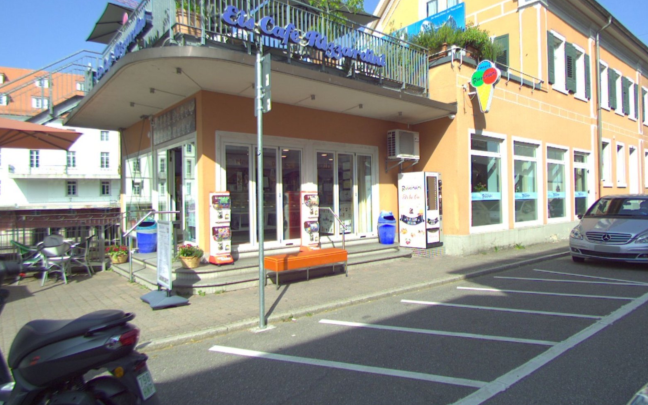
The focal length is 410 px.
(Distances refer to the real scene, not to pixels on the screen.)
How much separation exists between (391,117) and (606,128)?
12211 millimetres

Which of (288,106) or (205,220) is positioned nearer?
(205,220)

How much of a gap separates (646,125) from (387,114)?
18807mm

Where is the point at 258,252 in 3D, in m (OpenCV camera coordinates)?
(-1.28, 0.94, 8.03)

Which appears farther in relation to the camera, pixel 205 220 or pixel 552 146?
pixel 552 146

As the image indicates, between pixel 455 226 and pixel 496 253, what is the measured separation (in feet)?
4.57

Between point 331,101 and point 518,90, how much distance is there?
21.9 feet

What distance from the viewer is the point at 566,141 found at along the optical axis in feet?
47.5

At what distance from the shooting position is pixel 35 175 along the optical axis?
4696 cm

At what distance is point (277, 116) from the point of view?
8349 mm

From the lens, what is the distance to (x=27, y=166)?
48789 mm

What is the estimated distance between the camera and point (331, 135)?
929cm

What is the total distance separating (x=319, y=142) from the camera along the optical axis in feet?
29.9

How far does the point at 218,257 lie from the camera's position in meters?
7.11

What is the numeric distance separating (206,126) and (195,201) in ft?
4.54

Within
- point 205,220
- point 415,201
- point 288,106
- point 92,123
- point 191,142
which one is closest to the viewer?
point 205,220

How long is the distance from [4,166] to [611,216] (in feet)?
193

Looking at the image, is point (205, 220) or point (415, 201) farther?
point (415, 201)

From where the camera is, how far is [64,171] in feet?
164

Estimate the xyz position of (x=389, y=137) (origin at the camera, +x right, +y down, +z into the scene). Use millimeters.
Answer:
(1664, -1602, 10419)

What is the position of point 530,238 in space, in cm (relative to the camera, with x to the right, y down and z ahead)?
(621, 104, 1242)

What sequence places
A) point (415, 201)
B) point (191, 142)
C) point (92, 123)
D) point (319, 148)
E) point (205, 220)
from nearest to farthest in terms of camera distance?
point (205, 220), point (191, 142), point (319, 148), point (415, 201), point (92, 123)

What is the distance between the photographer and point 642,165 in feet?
67.8
